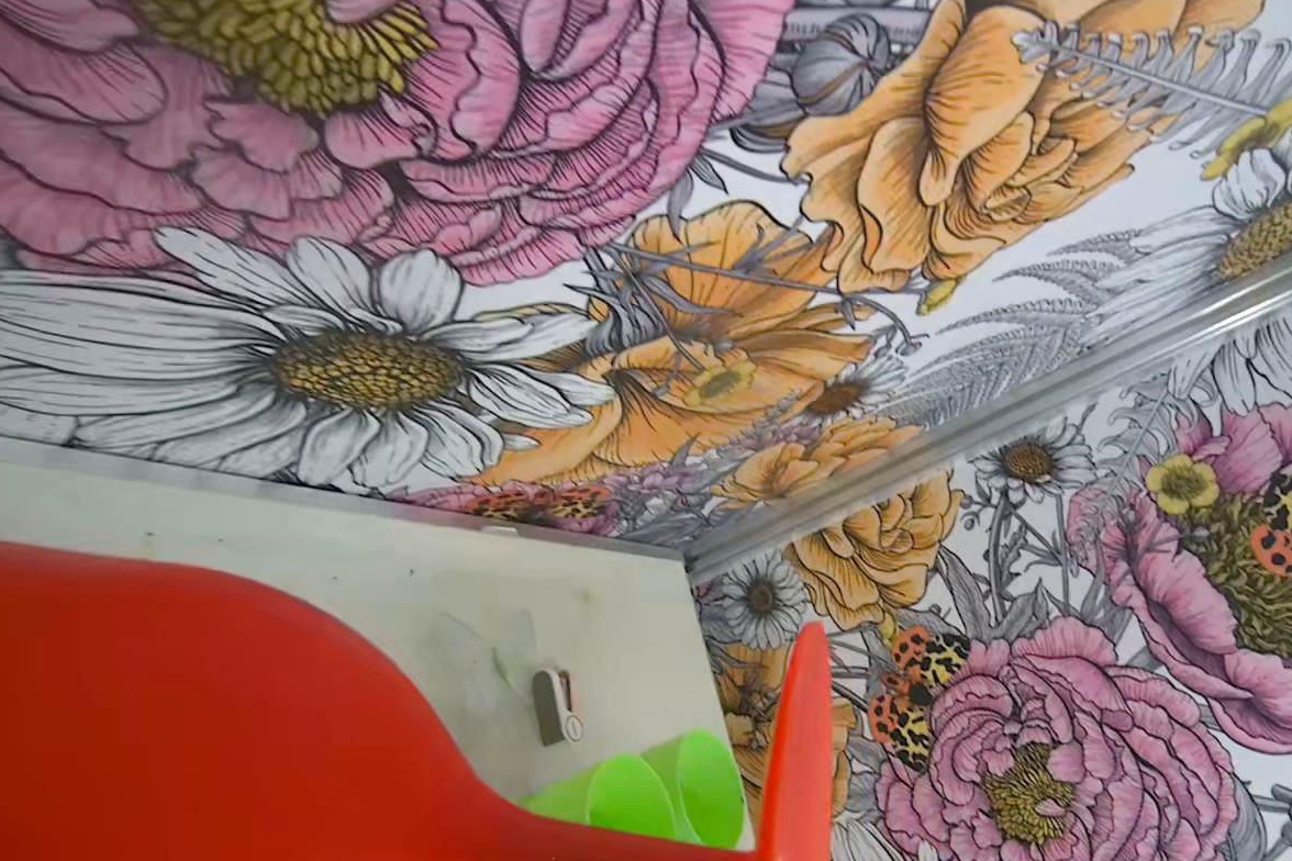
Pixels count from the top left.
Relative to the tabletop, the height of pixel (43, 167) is 6.9 inches.
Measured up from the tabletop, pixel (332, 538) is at 0.0 inches.
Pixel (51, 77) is 8.5 inches above the tabletop.
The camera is 18.3 inches above the tabletop.
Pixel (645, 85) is 14.3 inches above the tabletop.
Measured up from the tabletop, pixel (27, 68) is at 8.4 inches.
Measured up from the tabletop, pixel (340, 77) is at 11.0 inches.
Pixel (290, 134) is 9.6 inches above the tabletop.
